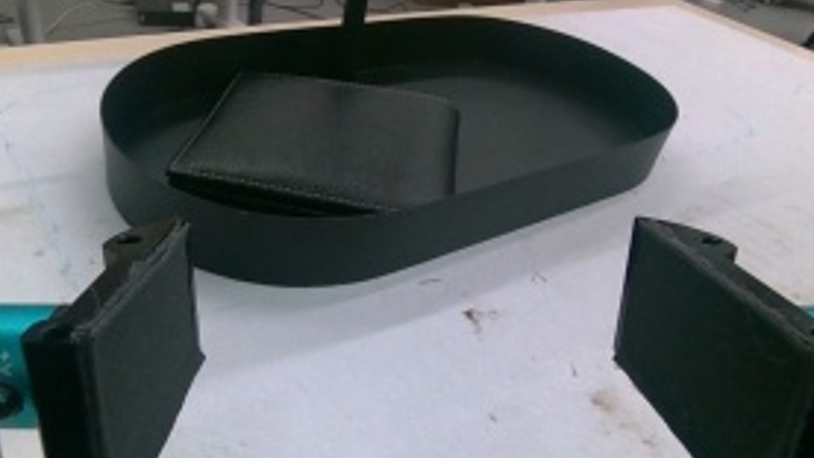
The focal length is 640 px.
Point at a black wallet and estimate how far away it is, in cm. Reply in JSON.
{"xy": [312, 145], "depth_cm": 27.5}
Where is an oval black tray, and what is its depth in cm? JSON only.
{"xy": [565, 113], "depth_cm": 37.7}
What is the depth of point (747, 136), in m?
0.390
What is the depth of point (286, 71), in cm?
34.0
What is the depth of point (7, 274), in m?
0.214
